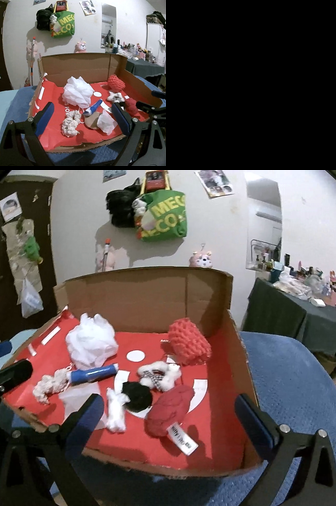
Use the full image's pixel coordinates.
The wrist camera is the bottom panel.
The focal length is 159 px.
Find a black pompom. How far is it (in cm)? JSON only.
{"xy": [137, 395], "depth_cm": 17.0}
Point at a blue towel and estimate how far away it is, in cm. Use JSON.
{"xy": [297, 390], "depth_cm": 19.2}
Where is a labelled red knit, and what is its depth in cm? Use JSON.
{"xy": [171, 409], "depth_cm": 15.2}
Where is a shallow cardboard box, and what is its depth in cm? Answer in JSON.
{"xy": [148, 294], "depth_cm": 28.4}
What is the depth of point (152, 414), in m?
0.154
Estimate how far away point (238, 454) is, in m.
0.125
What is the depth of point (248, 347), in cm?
29.2
